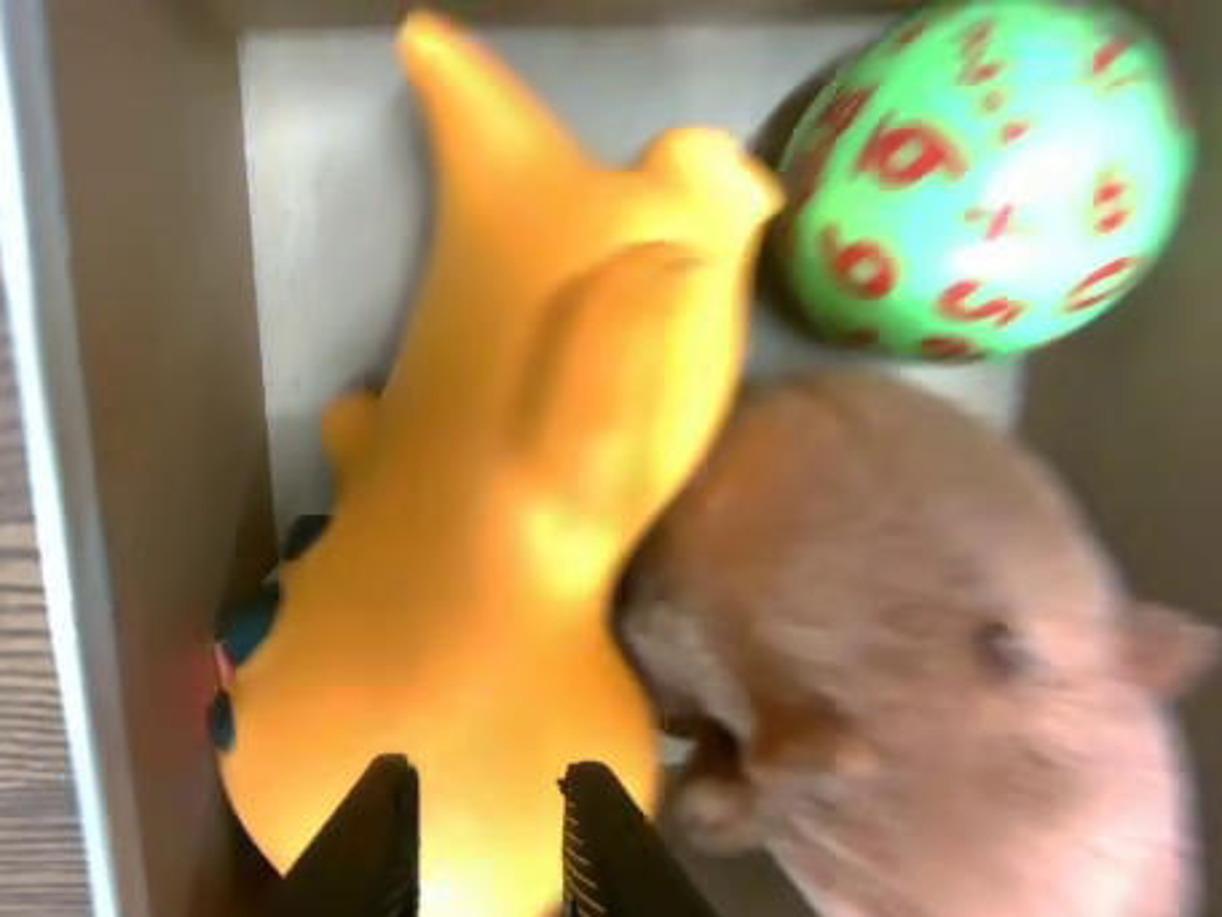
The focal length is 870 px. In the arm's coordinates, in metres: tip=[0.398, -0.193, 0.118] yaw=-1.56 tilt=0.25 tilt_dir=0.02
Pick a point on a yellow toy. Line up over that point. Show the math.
Yellow toy: pixel (435, 658)
Going straight down, the gripper lands at: (491, 649)
Error right in the picture ≈ -0.009 m
Error up in the picture ≈ -0.002 m
Picture right, in the arm's axes = (cos(yaw), sin(yaw)) = (cos(-1.56), sin(-1.56)) = (0.011, -1.000)
Picture up, in the arm's axes = (-sin(yaw), cos(yaw)) = (1.000, 0.011)
Move = error right × picture right + error up × picture up = -0.009 × (0.011, -1.000) + (-0.002) × (1.000, 0.011) = (-0.002, 0.009) m
Target = tip + move = (0.398, -0.193) + (-0.002, 0.009) = (0.396, -0.184) m
Distance to move = √((-0.002)² + 0.009²) = 0.009 m
Lined up already (within 0.02 m)? 0.009 < 0.02, so yes
